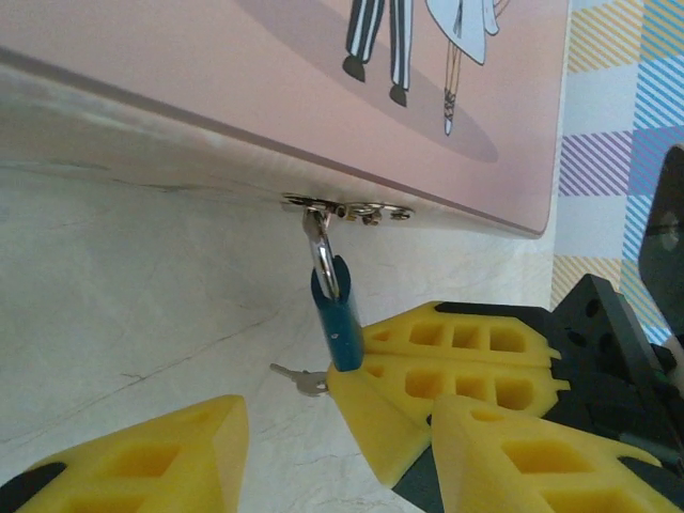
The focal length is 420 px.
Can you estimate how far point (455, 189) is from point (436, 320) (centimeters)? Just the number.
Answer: 4.7
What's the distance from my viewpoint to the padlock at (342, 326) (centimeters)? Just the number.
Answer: 11.7
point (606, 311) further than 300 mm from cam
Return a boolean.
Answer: False
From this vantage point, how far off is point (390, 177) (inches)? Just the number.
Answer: 3.5
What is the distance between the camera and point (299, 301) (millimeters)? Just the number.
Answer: 192
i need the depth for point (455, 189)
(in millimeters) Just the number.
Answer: 112
